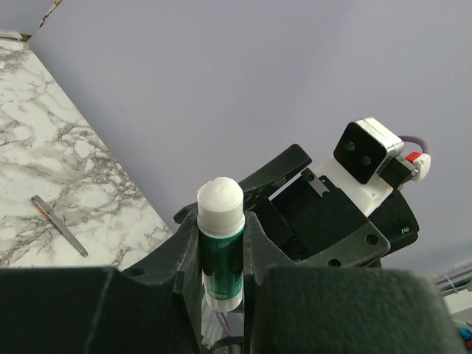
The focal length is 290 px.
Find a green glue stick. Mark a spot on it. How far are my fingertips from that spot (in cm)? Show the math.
Where the fingertips would meet: pixel (225, 217), depth ≈ 14.9 cm
Green glue stick: pixel (220, 220), depth ≈ 10.8 cm
Ahead = object depth − fingertip depth = 10.8 − 14.9 = -4.1 cm
Right of the fingertips ≈ 0.0 cm
Down from the fingertips ≈ -0.4 cm
Distance = √(ahead² + right² + down²) = √((-4.1)² + 0.0² + (-0.4)²) = 4.1 cm
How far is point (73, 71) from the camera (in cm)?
69.8
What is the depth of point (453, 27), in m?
0.533
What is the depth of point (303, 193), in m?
0.244
